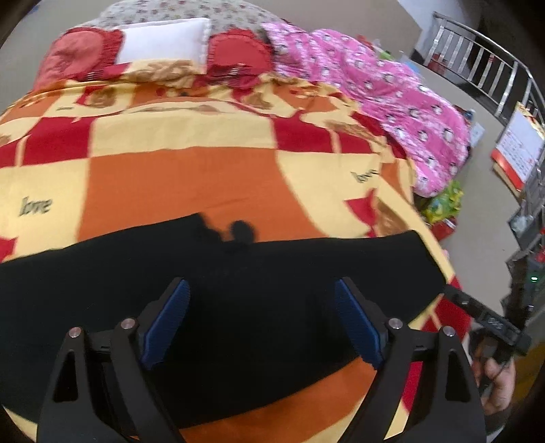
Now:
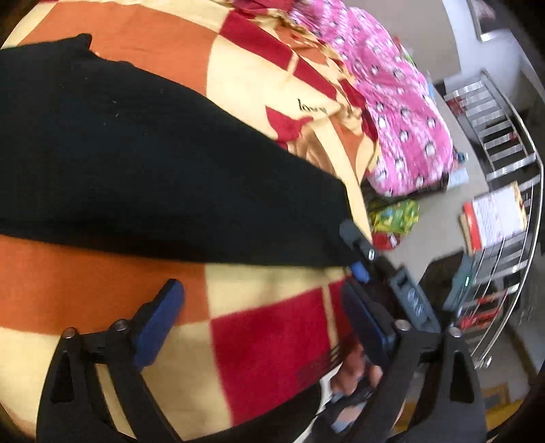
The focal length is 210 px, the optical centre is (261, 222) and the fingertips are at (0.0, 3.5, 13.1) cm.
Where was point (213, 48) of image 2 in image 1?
[284, 167]
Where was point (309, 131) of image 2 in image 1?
[377, 201]
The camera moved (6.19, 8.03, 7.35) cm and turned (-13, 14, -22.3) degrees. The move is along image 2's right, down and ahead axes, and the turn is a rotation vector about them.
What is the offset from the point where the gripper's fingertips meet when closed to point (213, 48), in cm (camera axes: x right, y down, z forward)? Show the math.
Same point in image 1: (284, 167)
Lens distortion: too large to triangulate
Depth ≈ 18.7 cm
Right of the camera ≈ -5.9 cm
Down from the camera ≈ -21.4 cm
Offset = (right, down, depth) − fingertips = (-5.9, -21.4, 18.7) − (0.0, 3.5, 13.1) = (-5.9, -24.9, 5.6) cm
Between the fingers? no
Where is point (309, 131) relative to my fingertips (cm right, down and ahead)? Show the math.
Same point in image 1: (377, 201)
Lens distortion: too large to triangulate
Depth ≈ 27.2 cm
Right of the camera ≈ 6.9 cm
Down from the camera ≈ -13.0 cm
Offset = (right, down, depth) − fingertips = (6.9, -13.0, 27.2) − (0.0, 3.5, 13.1) = (6.9, -16.5, 14.1) cm
Between the fingers? no
